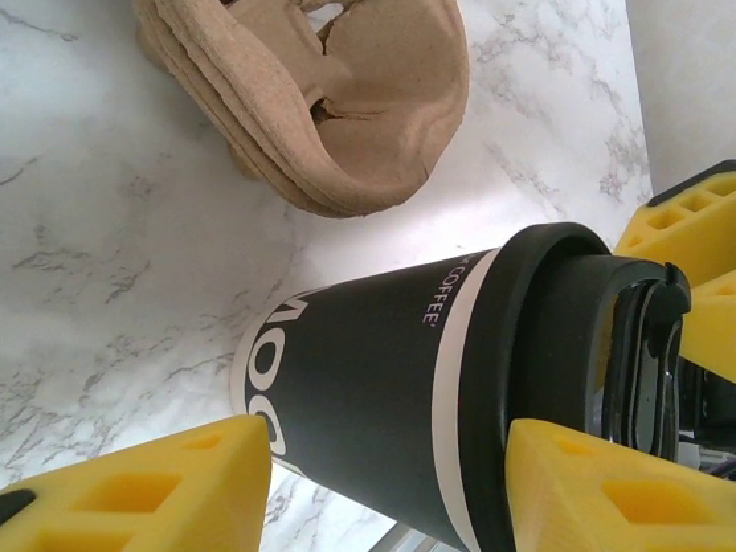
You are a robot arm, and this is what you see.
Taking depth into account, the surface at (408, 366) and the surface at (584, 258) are 1.9 inches apart.
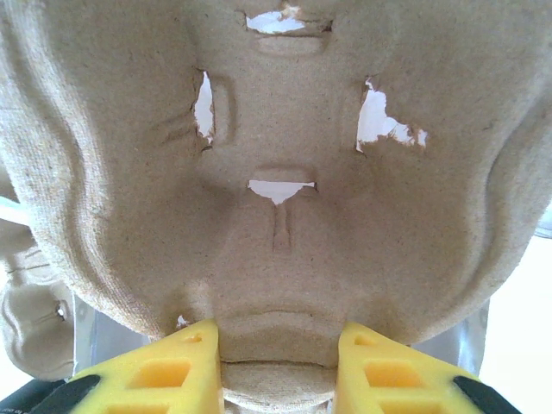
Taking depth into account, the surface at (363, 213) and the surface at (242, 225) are 1.5 inches apart.
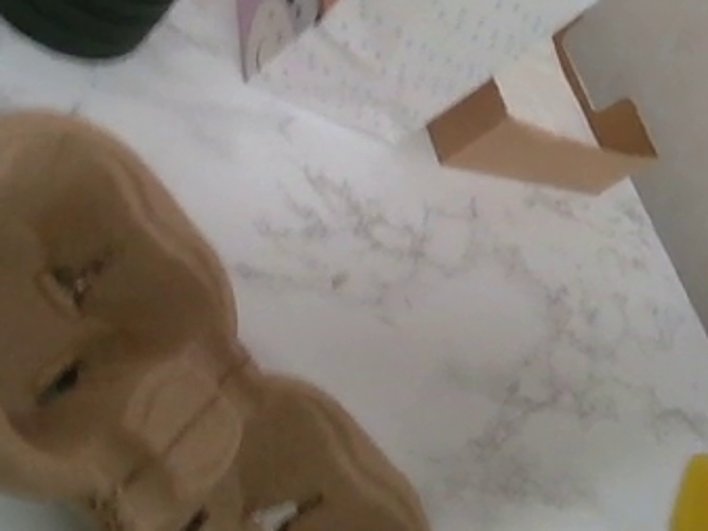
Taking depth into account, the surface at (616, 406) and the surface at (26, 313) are 15.7 inches apart.
